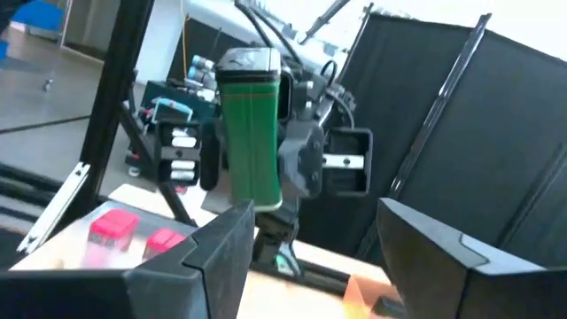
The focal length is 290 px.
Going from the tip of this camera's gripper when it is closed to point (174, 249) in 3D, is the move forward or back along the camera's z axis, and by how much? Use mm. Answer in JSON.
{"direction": "back", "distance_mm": 42}

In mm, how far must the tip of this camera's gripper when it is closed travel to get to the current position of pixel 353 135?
151

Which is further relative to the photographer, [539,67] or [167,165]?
[539,67]

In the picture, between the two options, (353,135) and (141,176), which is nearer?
(353,135)

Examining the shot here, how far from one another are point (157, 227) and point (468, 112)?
122.1 cm

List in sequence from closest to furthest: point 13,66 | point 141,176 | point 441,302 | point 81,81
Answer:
point 441,302
point 141,176
point 13,66
point 81,81

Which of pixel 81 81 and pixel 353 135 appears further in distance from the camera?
pixel 81 81

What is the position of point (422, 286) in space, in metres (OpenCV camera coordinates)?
(0.034, 0.032, 0.072)

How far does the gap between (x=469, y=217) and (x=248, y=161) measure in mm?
1384

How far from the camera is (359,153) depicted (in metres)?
0.250

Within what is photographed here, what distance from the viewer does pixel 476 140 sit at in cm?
118.6

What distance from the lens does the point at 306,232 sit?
152.3 cm

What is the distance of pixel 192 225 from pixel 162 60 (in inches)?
161.24

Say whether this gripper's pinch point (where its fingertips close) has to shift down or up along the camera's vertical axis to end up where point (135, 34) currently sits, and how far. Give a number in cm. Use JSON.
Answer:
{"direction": "up", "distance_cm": 22.3}

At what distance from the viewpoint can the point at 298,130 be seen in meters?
0.225

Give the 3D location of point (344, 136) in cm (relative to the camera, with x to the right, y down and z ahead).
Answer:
(5.0, -2.2, 24.7)

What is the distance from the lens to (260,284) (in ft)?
1.841

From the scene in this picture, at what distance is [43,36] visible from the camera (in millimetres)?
4403

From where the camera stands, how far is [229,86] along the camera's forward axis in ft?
0.467

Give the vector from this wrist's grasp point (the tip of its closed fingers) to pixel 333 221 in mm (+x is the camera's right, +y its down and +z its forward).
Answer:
(228, 281, 1327)

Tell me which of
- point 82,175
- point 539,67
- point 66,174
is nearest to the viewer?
point 82,175

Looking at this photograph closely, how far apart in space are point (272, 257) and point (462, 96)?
41.27 inches

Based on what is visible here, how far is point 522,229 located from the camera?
1.238m

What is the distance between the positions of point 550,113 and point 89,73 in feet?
19.795

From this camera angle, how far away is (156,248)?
0.423 metres

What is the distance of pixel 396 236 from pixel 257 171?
93 millimetres

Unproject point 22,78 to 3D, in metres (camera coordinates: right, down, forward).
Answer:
(-3.540, -1.112, 3.831)
